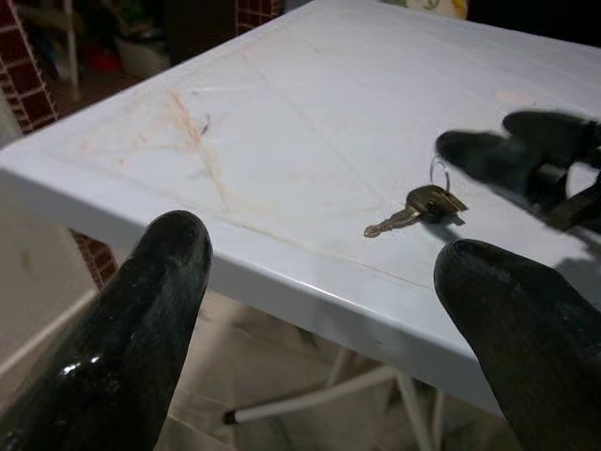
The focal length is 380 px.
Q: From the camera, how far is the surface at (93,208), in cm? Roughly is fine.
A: 26
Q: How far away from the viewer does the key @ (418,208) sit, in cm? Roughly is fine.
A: 27
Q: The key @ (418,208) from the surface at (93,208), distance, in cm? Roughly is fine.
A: 23
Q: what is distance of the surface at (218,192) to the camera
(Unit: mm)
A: 276
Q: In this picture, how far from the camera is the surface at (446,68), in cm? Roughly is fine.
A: 53
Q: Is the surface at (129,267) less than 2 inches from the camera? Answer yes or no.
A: no
